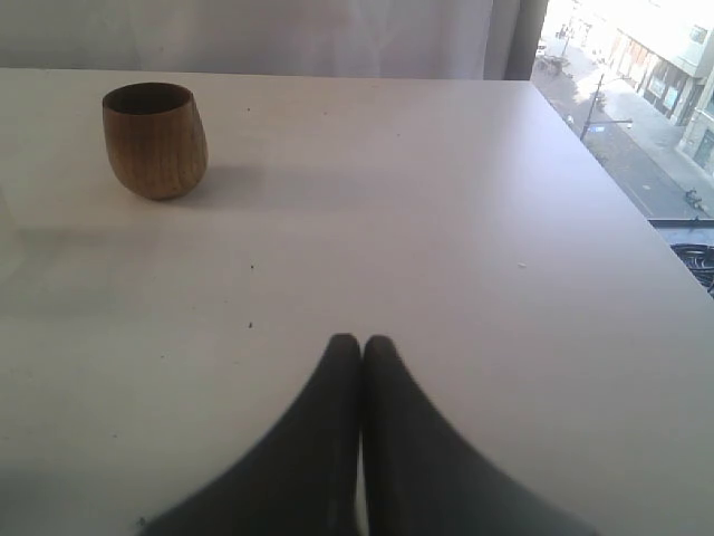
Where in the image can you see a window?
(625, 101)

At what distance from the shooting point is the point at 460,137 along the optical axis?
1.937ft

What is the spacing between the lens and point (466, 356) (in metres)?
0.34

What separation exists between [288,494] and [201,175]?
1.423 feet

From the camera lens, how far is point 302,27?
0.72 m

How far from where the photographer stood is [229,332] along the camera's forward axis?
34.4 cm

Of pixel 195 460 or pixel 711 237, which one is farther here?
pixel 711 237

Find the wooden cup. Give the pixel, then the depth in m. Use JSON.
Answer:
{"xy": [156, 141], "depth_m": 0.418}

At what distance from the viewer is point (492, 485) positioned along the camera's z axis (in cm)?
6.7

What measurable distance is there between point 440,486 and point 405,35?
733 millimetres

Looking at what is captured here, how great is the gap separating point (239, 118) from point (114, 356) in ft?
1.13

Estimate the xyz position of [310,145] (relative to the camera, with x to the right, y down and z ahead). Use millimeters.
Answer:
(-46, -99, 560)

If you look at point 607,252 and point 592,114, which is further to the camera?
point 592,114

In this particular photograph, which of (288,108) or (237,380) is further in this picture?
(288,108)

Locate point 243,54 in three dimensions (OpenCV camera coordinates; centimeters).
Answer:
(-14.8, -25.0, 73.1)

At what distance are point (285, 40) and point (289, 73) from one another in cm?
4.3

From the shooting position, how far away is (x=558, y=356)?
33.9cm

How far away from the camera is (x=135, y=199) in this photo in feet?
1.52

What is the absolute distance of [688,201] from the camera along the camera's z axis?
1835 millimetres
